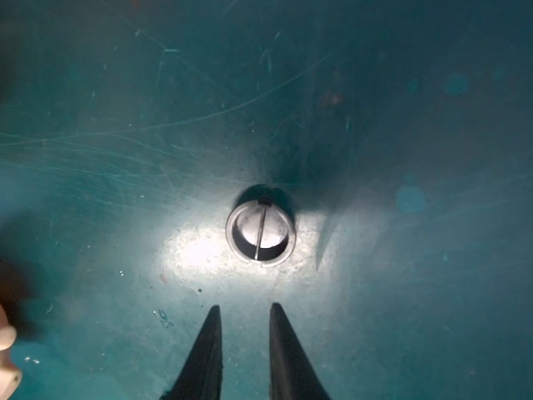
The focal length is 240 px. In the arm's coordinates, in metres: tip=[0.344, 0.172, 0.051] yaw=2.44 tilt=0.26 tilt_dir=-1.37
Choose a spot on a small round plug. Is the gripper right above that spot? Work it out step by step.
Small round plug: at (260, 227)
Going straight down, the gripper lands at: (255, 263)
Error right in the picture: about 0.002 m
Error up in the picture: about 0.020 m
Picture right, in the arm's axes = (cos(yaw), sin(yaw)) = (cos(2.44), sin(2.44)) = (-0.764, 0.645)
Picture up, in the arm's axes = (-sin(yaw), cos(yaw)) = (-0.645, -0.764)
Move = error right * picture right + error up * picture up = 0.002 * (-0.764, 0.645) + 0.020 * (-0.645, -0.764) = (-0.014, -0.014) m
Goal = tip + move = (0.344, 0.172) + (-0.014, -0.014) = (0.330, 0.158) m
Length of the move = sqrt((-0.014)^2 + (-0.014)^2) = 0.01980 m
Lined up (within 0.02 m)? 0.01980 < 0.02, so yes
